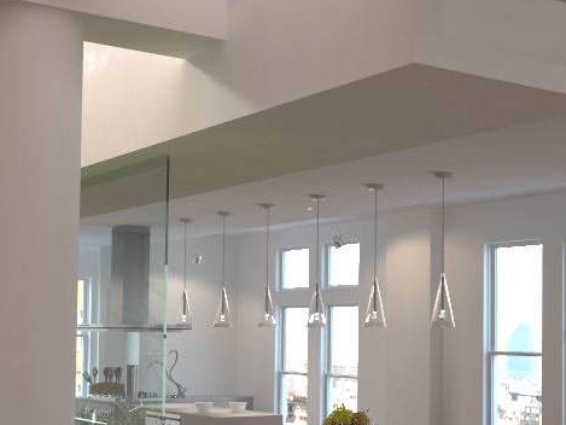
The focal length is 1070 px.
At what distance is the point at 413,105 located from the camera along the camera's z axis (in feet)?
12.1

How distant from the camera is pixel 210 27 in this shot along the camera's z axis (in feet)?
13.3

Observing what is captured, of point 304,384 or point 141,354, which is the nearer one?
point 141,354

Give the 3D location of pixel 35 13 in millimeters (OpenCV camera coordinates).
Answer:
(-825, -663, 3740)

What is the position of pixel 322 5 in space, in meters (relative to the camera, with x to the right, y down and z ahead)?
(0.13, -0.67, 3.55)

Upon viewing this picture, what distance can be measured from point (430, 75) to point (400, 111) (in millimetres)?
536

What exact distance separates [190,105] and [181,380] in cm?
904

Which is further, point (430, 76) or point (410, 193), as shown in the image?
point (410, 193)

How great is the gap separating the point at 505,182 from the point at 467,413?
3237 mm

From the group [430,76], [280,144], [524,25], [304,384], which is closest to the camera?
[430,76]

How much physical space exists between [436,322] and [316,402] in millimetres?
5367

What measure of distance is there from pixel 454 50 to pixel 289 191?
470 centimetres

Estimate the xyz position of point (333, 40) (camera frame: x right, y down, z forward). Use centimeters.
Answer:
(17, -55, 348)

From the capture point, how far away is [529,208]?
9.24 m

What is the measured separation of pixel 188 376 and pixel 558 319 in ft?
18.2

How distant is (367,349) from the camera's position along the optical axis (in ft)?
36.4

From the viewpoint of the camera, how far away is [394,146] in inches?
177

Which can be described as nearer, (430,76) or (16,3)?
(430,76)

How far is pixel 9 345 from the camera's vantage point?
3609 mm

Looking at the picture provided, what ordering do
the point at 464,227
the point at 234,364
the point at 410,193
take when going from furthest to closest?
the point at 234,364 > the point at 464,227 > the point at 410,193

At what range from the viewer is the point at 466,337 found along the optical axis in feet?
32.2

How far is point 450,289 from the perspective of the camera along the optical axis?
10.1 metres

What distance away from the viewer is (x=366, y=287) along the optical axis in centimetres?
1120
